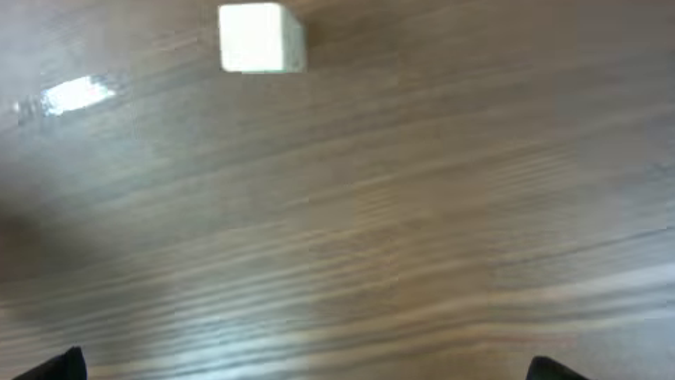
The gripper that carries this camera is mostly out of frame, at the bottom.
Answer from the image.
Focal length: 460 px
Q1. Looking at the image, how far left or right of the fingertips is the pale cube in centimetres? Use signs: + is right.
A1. -2

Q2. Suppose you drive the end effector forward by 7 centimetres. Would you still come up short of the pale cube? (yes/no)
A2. yes

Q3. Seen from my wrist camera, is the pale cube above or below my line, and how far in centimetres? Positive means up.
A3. +6

